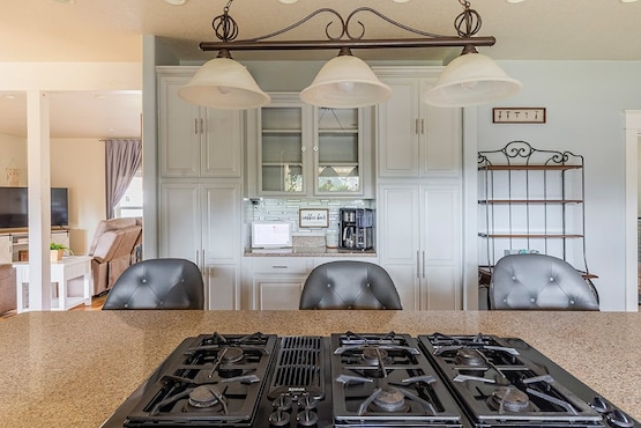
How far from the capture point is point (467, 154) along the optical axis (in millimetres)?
3158

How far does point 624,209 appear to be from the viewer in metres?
3.57

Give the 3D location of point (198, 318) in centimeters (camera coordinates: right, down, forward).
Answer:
(-47, 40, 150)

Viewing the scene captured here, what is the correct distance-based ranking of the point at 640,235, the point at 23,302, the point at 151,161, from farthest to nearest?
1. the point at 640,235
2. the point at 23,302
3. the point at 151,161

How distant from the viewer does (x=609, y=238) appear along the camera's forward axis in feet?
11.8

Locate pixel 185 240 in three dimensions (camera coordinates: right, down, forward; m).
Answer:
(-1.09, 0.21, 3.15)

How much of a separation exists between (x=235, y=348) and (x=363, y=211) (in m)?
2.37

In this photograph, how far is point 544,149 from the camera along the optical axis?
141 inches

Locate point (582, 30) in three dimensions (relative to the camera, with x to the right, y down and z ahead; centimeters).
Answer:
(195, -136, 290)

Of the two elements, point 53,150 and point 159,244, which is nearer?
point 159,244

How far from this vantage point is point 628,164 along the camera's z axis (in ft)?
11.7

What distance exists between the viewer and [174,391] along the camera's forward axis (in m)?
0.88

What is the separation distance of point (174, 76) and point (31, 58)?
151cm

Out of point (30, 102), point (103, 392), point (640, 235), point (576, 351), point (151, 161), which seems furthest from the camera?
point (640, 235)

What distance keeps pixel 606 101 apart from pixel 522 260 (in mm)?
2683

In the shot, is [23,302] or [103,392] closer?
[103,392]

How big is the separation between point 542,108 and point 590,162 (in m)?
0.67

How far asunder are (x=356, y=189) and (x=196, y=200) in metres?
1.31

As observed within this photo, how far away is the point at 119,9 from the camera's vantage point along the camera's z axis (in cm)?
258

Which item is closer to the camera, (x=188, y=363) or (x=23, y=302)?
(x=188, y=363)

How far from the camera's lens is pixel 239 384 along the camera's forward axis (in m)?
0.91

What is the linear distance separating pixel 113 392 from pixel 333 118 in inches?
110

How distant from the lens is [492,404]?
0.81 m
